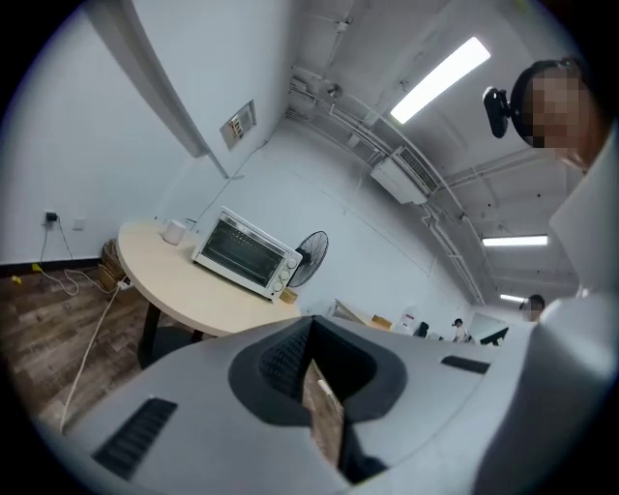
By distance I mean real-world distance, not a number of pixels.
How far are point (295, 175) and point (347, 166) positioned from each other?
93.9 centimetres

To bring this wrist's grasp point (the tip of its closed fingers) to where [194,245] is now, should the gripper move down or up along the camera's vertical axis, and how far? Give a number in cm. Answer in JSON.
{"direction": "up", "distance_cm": 6.4}

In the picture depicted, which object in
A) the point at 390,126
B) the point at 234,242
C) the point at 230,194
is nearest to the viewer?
the point at 234,242

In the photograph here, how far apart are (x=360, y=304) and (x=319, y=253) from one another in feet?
4.292

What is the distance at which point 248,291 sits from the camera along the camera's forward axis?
610 mm

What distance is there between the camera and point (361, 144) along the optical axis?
220.1cm

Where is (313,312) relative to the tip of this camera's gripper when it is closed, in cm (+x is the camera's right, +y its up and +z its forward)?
(6.5, -97.6, 205.3)

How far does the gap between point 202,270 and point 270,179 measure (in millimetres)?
1868

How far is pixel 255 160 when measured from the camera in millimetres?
1953

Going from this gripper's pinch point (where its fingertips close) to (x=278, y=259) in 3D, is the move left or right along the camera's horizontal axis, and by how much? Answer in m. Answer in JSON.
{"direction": "left", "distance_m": 0.147}

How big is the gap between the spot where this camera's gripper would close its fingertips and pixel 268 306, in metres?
0.551

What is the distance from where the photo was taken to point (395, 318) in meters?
2.544

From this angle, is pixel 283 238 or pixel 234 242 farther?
pixel 283 238

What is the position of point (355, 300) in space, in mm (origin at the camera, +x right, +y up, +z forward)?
(780, -899, 2319)

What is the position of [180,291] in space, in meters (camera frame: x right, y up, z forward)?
(-0.344, -0.119, 0.306)

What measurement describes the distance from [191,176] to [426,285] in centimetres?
450.6

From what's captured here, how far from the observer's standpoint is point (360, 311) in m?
2.131

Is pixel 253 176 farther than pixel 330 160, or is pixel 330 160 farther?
pixel 330 160

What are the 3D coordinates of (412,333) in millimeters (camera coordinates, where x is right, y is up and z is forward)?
(2358, -1970, 2635)

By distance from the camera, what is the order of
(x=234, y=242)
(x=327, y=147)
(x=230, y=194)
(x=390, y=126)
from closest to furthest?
(x=234, y=242), (x=390, y=126), (x=230, y=194), (x=327, y=147)

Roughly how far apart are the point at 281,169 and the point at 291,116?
1048mm

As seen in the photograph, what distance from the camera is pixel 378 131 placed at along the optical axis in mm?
1756

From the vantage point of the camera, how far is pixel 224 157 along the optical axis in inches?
55.98

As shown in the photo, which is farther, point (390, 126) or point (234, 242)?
point (390, 126)

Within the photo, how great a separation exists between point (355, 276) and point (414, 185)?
1.723 metres

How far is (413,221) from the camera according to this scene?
2622 millimetres

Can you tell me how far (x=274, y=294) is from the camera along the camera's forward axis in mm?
641
